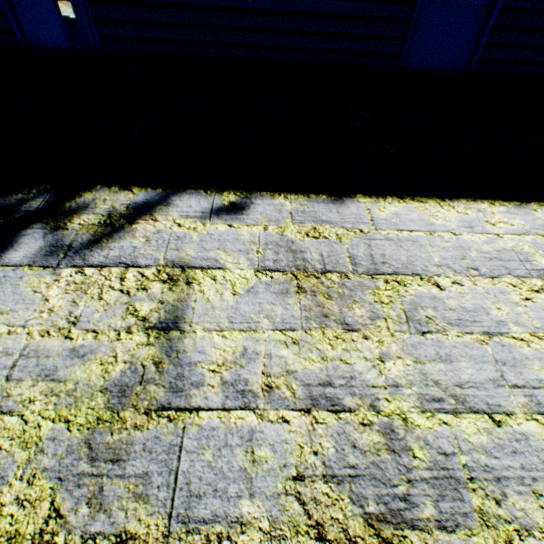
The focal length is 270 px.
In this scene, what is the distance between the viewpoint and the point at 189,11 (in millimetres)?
3346

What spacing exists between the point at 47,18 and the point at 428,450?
1017 cm

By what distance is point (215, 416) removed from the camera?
1161mm

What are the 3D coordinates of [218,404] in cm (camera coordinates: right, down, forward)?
(-24, 58, 119)

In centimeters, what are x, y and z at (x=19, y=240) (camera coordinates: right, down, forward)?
(-157, -20, 169)

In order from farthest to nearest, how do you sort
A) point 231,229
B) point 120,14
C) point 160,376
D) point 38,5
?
1. point 38,5
2. point 120,14
3. point 231,229
4. point 160,376

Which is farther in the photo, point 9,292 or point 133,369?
point 9,292

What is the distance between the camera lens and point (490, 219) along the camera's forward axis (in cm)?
201

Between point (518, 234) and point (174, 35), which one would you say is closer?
point (518, 234)

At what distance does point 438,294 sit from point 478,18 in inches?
326

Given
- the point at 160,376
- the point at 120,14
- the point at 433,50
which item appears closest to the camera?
the point at 160,376

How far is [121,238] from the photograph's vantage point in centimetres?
173

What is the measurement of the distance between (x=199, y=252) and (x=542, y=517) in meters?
1.91

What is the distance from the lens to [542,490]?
1.06 metres

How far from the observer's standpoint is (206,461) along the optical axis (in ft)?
3.49

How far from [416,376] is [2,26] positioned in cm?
584

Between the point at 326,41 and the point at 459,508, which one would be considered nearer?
the point at 459,508

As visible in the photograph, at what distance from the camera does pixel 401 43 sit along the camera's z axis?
357 cm

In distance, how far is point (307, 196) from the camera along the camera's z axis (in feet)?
6.80

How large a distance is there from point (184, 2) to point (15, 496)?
4683 mm

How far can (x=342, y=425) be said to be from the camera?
1163 millimetres

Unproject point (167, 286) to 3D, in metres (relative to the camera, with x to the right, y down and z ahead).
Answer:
(-0.59, 0.08, 1.54)

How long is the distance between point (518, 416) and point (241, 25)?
4.61 m
